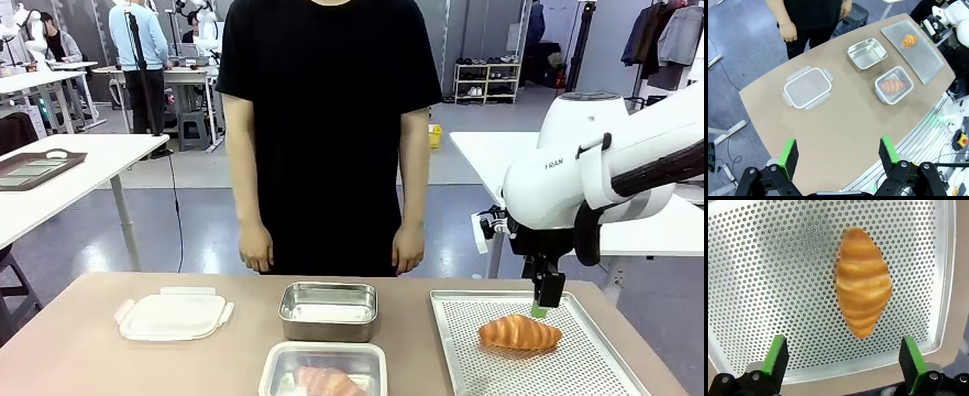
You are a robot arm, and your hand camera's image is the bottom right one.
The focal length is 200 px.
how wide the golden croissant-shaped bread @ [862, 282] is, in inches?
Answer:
2.6 inches
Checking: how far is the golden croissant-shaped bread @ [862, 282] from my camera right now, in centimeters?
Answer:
22.0 centimeters
